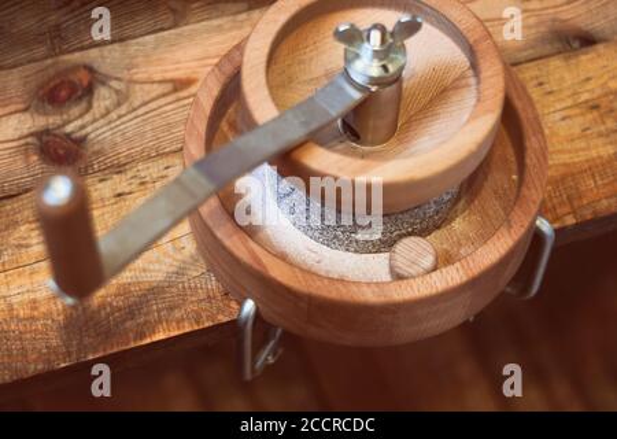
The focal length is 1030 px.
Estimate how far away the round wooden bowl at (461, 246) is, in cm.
65.2
